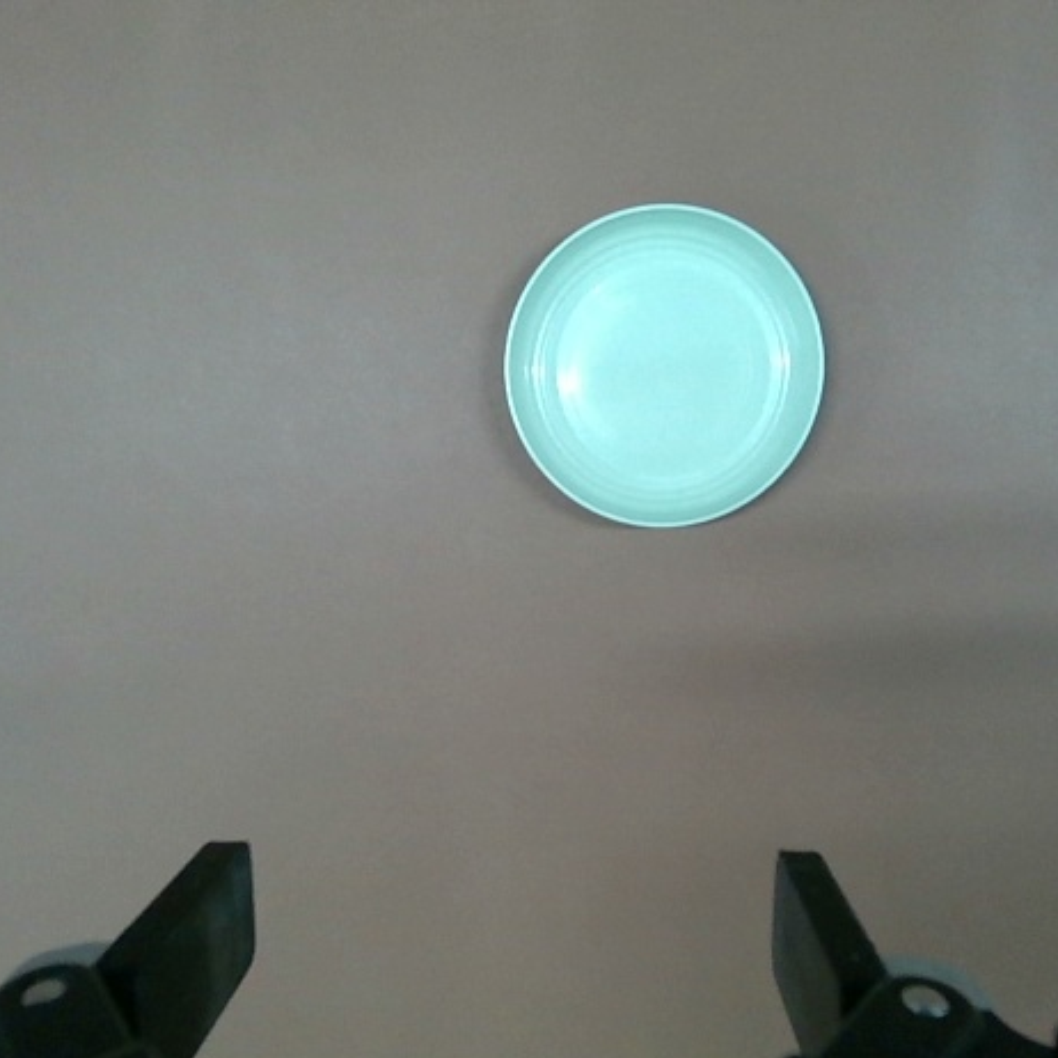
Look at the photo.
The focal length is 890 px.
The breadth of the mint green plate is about 0.198 metres.
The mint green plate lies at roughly 0.574 metres from the camera.
